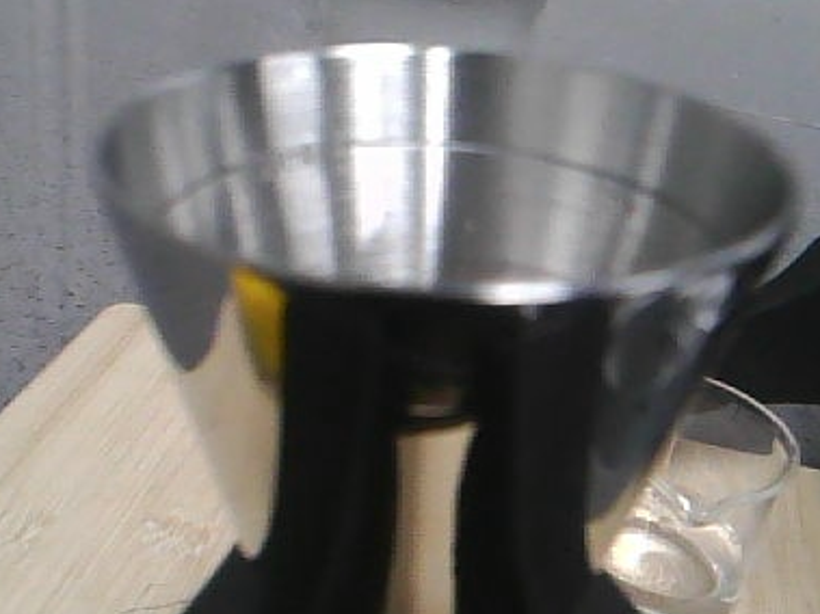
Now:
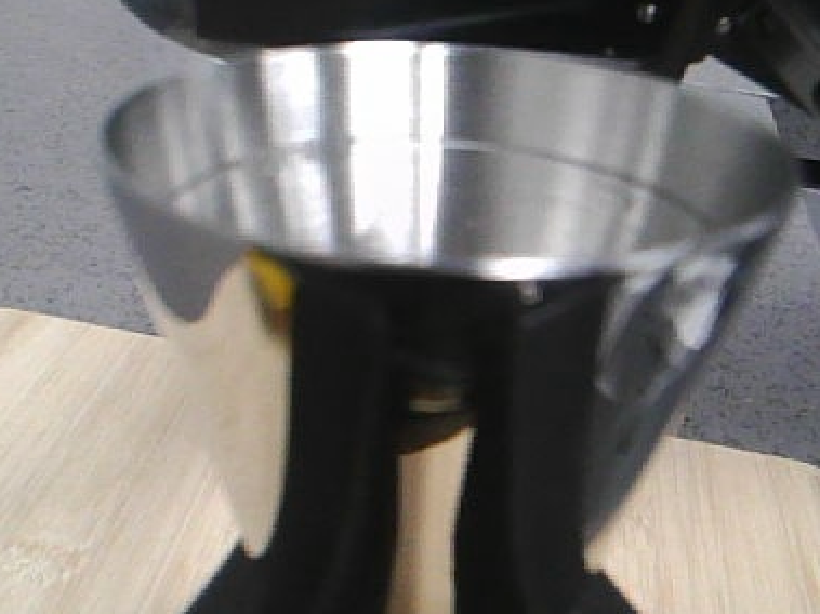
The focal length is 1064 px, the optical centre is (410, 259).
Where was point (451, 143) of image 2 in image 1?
moved
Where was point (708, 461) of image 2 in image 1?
[797, 480]
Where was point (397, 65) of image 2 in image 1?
moved
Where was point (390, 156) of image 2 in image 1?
moved
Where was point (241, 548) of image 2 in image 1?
on the gripper
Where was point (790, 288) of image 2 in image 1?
out of view
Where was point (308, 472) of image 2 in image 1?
on the gripper
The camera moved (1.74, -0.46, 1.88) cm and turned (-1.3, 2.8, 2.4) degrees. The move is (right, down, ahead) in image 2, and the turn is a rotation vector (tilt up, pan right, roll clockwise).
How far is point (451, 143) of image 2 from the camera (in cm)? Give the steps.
In image 1: it moved, so can't triangulate
Depth ≈ 11.0 cm
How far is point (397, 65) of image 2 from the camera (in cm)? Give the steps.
In image 1: it moved, so can't triangulate
Depth ≈ 10.7 cm
